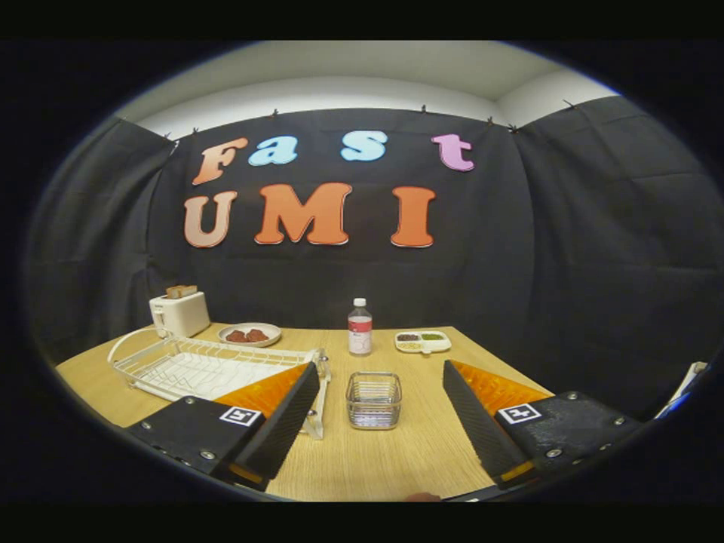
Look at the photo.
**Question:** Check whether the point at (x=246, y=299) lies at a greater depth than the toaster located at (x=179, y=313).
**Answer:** yes

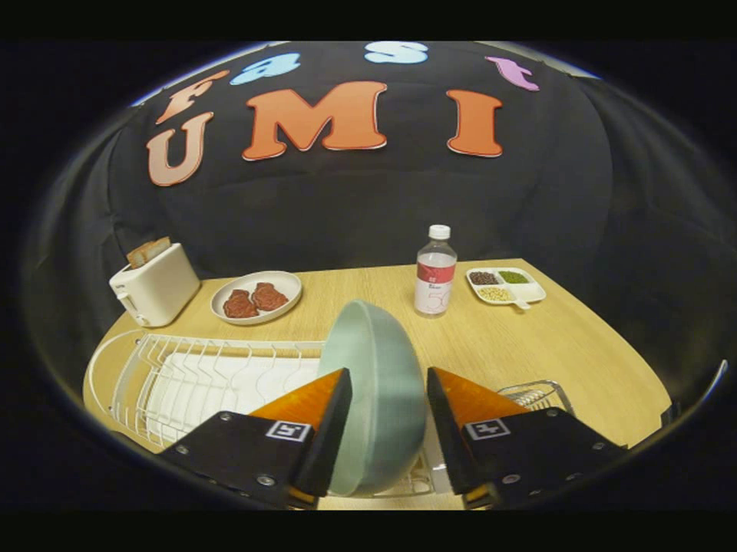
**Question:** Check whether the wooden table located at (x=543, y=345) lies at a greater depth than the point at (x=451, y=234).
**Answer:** no

